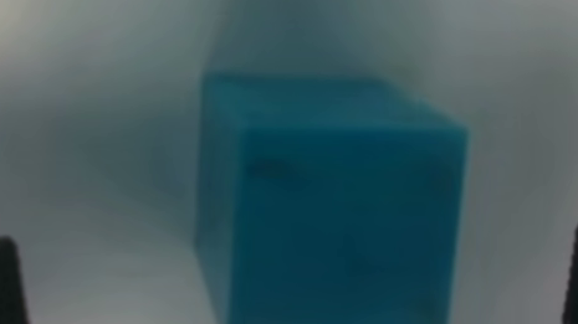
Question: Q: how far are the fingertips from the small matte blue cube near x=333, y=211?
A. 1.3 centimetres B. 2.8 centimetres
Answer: A. 1.3 centimetres

